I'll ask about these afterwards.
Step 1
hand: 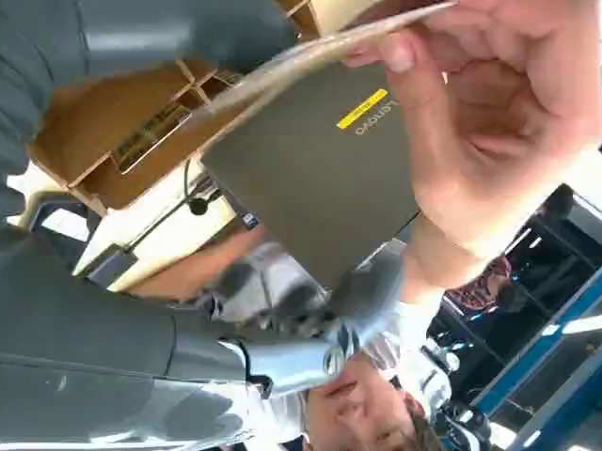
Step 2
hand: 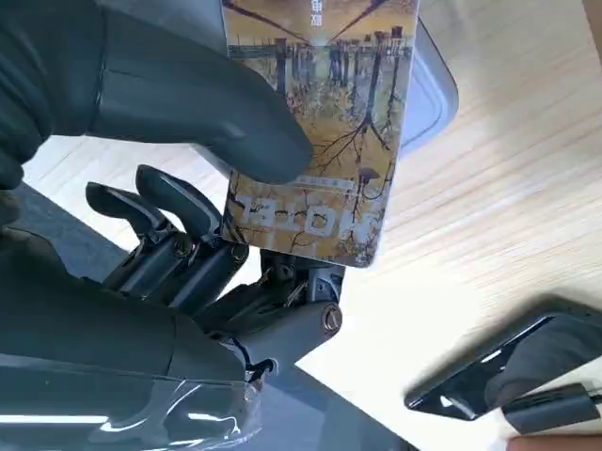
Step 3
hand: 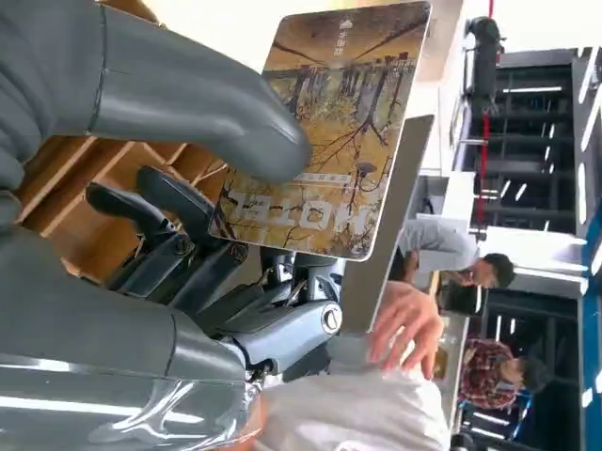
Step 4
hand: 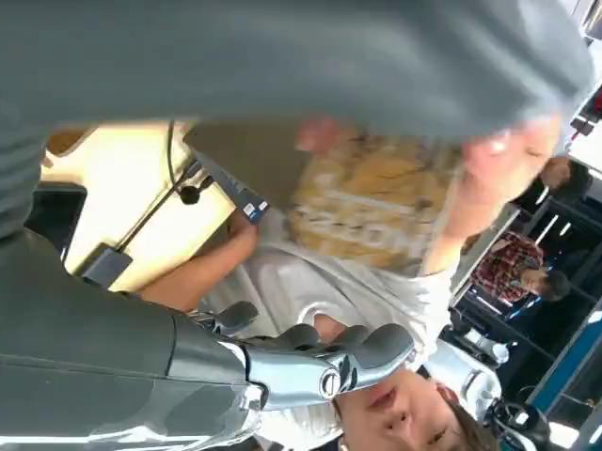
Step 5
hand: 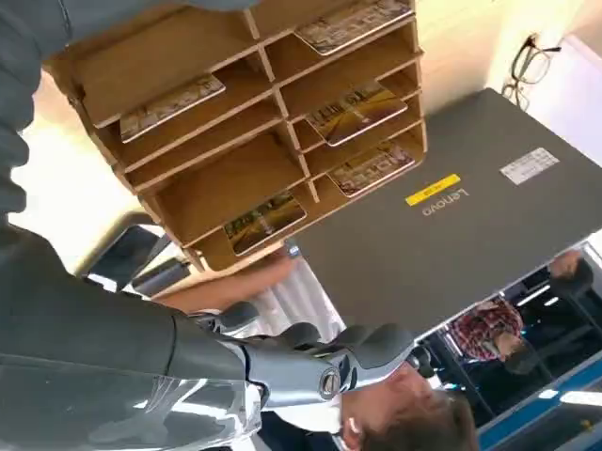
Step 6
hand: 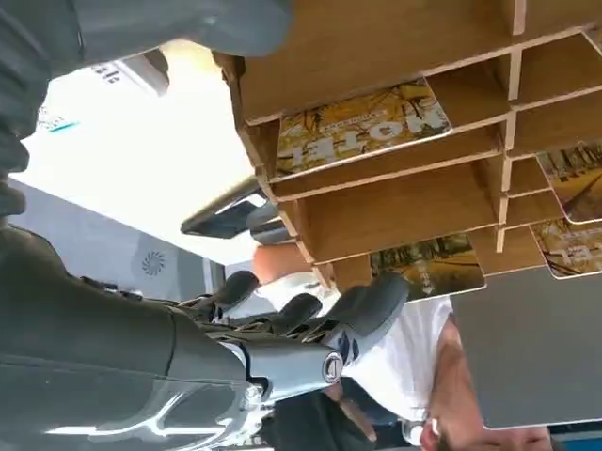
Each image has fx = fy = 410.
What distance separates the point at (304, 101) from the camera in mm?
153

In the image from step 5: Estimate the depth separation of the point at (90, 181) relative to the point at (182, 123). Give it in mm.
135

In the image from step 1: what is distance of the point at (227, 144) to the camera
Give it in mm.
504

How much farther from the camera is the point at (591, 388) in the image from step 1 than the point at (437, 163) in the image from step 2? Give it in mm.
3031

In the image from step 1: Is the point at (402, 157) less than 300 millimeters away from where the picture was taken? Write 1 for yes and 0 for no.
0

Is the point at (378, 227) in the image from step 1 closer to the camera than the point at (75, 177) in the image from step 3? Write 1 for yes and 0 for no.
0

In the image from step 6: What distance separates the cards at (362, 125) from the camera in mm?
134

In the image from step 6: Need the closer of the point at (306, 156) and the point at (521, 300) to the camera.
point at (306, 156)

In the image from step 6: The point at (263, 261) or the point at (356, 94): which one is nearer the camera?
point at (356, 94)

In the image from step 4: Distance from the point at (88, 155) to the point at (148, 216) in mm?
126

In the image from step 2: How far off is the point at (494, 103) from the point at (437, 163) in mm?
35

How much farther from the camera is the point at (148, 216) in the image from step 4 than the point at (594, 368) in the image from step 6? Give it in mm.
178

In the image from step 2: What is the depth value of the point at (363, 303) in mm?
270

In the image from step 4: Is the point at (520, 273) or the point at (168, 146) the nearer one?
point at (168, 146)

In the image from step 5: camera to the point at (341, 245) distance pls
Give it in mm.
486

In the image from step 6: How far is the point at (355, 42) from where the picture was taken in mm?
155

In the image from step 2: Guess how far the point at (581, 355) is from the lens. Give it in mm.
283

